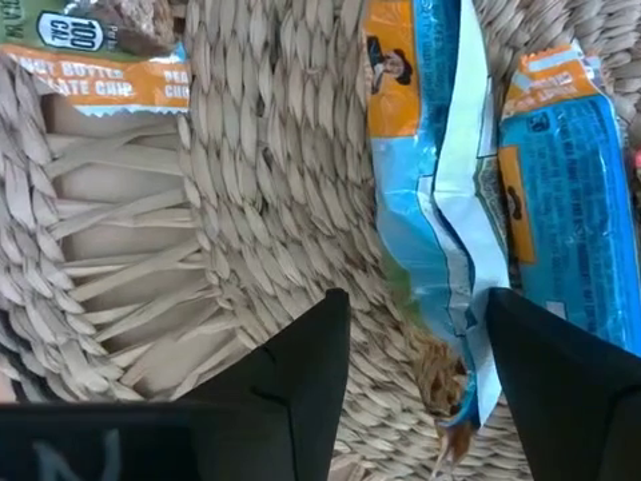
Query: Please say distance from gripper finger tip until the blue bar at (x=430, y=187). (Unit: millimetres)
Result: 32
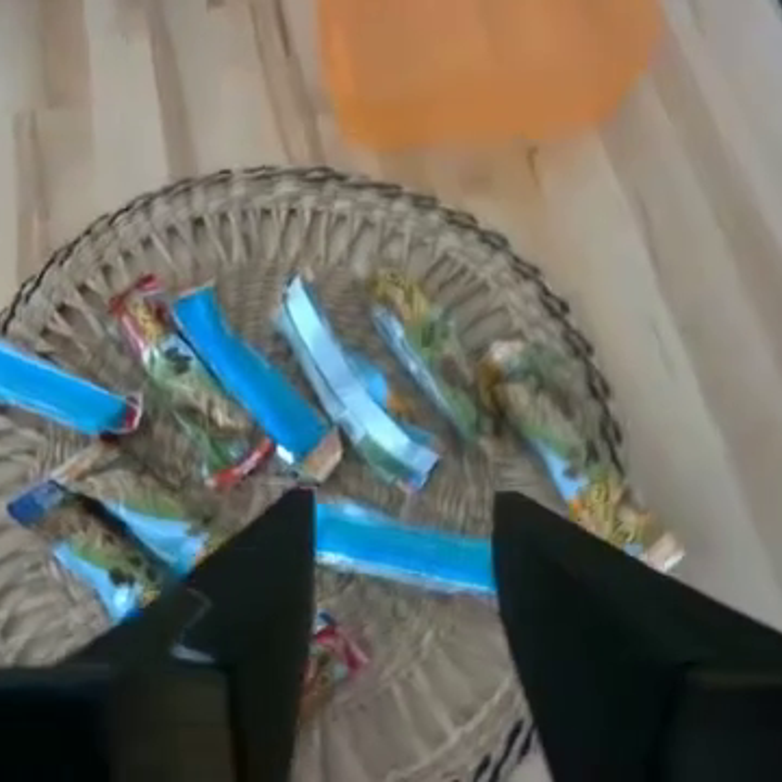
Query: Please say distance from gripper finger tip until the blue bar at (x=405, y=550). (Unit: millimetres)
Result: 231
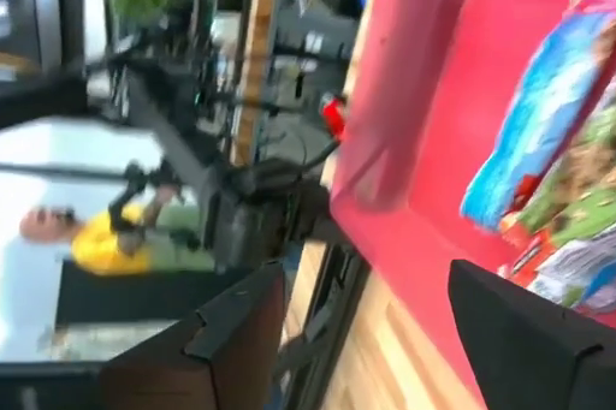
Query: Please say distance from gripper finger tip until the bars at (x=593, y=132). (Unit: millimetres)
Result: 120
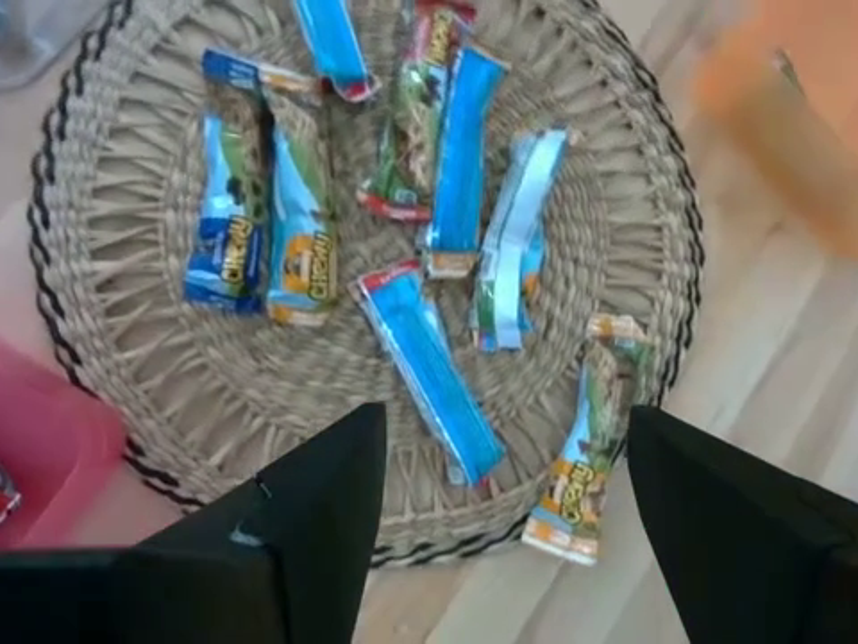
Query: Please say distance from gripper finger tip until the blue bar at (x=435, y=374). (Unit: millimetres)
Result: 191
